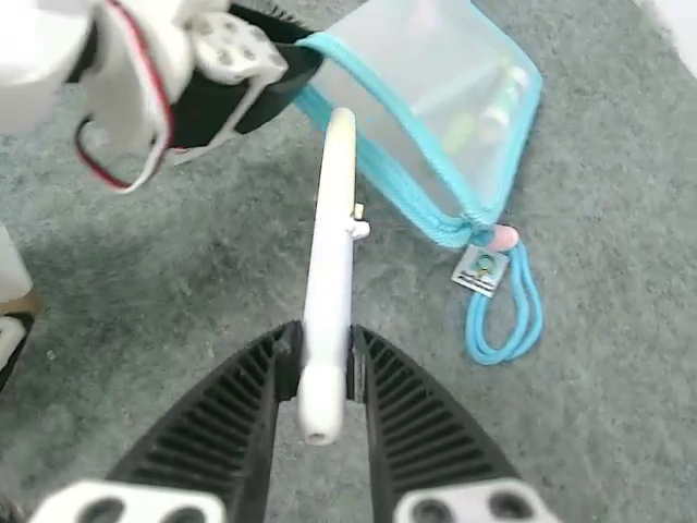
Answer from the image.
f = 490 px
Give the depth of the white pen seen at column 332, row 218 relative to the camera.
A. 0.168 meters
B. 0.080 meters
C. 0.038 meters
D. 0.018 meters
A
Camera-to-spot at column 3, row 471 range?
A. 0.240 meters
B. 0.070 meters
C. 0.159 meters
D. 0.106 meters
A
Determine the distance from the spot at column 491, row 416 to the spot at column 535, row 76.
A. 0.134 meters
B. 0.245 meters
B
